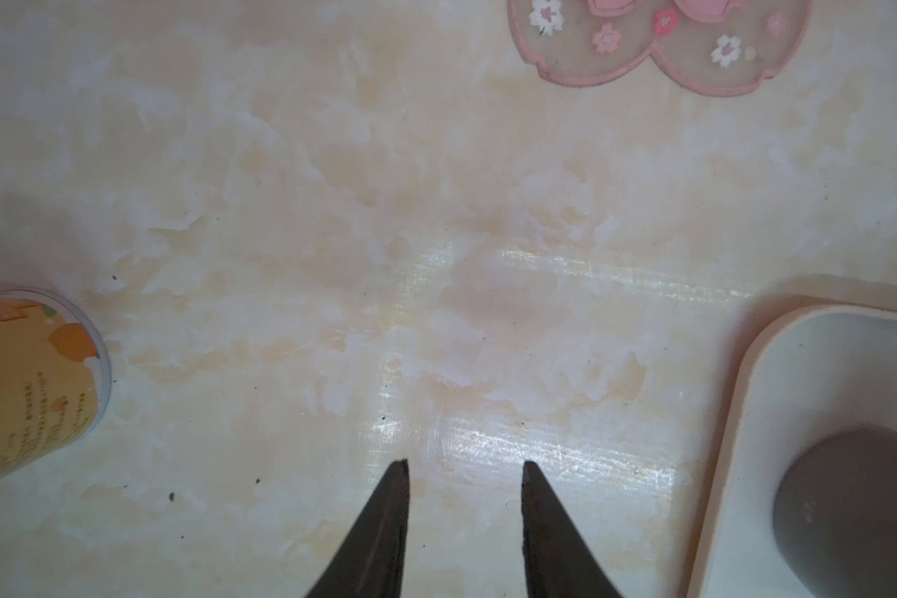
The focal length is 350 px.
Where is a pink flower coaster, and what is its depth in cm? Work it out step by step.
Position in the image: (718, 23)
Opposite edges: (512, 32), (804, 32)
Apparent span = 804 − 512 = 292 px
Actual span ≈ 11.8 cm
Depth = focal length × actual span / apparent span = 350 × 11.8 / 292 = 14.1 cm
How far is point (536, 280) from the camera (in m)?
0.157
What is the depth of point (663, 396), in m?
0.159
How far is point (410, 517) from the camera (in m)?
0.169
